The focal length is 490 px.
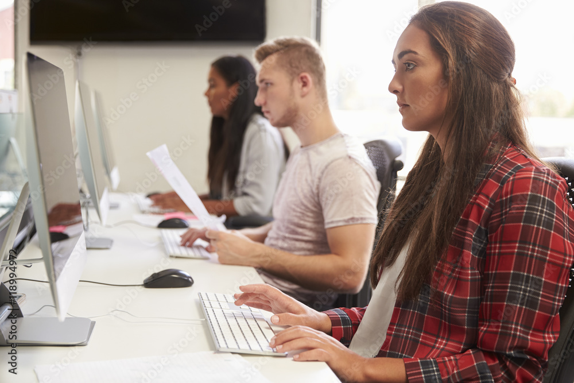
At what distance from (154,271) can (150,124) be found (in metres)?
2.48

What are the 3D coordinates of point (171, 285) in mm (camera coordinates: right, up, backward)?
(-283, -231, -1205)

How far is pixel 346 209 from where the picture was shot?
1403 mm

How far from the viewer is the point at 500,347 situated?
742 millimetres

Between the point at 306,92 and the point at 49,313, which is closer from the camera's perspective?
the point at 49,313

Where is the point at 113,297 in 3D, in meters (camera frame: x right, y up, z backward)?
(-0.39, -0.24, -1.12)

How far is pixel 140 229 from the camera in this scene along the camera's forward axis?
1.94 m

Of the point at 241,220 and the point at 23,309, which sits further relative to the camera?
the point at 241,220

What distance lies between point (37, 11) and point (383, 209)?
312 centimetres

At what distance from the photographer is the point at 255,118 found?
2580mm

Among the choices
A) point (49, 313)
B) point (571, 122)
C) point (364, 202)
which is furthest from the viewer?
point (571, 122)

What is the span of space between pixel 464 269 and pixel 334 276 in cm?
61

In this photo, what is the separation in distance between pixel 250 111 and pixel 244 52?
3.61ft

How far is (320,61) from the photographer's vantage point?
67.2 inches

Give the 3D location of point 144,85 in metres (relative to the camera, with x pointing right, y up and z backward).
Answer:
(-1.03, 0.77, -3.57)

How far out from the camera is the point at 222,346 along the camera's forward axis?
830mm

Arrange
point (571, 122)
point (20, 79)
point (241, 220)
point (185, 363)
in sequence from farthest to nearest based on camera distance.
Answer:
1. point (20, 79)
2. point (571, 122)
3. point (241, 220)
4. point (185, 363)

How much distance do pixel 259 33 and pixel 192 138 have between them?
899 millimetres

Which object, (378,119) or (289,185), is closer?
(289,185)

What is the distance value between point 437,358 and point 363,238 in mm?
588

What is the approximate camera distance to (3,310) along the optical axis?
874 millimetres

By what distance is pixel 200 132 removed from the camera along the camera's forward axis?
3635 mm

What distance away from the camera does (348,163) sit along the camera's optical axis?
4.79ft
